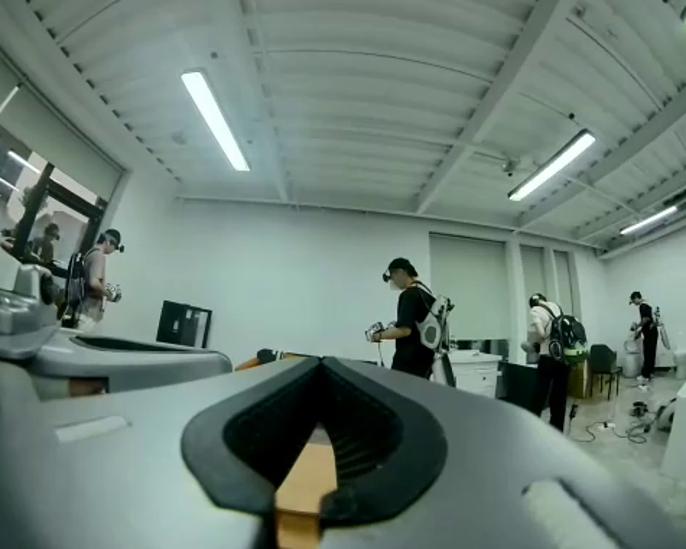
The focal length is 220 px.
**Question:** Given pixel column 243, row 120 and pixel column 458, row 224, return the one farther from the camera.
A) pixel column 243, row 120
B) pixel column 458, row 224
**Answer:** B

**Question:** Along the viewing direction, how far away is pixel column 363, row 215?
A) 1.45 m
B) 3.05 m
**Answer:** B

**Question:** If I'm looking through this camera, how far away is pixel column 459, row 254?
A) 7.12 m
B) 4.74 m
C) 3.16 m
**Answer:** C

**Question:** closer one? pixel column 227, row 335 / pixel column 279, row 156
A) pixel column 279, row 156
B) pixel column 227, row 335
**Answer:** A

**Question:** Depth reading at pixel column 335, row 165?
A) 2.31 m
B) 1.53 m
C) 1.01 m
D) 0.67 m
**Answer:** A

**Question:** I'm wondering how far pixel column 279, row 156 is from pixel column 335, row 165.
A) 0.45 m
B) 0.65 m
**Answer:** B

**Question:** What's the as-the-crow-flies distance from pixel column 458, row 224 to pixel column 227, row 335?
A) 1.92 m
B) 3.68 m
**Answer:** B

